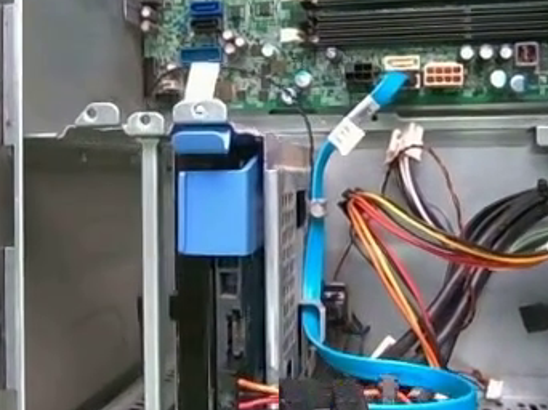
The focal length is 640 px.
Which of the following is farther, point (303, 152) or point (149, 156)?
point (303, 152)

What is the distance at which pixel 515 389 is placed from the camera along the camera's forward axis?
33.0 cm

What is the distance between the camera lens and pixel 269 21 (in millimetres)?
329

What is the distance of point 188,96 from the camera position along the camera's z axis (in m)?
0.28

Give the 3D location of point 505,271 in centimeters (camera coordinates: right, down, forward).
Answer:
(12.0, 3.4, 32.9)

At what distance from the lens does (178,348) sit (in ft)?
0.67

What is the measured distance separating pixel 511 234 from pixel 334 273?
98 mm

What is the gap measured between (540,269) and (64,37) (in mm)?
257

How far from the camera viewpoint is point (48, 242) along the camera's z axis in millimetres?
258

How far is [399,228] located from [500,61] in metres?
0.11

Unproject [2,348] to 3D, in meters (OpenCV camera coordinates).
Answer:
(-0.084, 0.044, 0.199)

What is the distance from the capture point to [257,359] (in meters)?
0.21

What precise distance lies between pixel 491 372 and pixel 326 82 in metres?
0.17

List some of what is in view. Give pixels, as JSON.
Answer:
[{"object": "blue flat cable", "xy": [411, 375]}]

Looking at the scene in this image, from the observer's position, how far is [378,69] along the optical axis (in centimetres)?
31.8

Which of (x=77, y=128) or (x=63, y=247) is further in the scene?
(x=63, y=247)

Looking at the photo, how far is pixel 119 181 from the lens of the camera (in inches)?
12.78

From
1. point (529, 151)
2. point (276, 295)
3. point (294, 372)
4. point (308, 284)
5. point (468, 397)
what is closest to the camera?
point (468, 397)
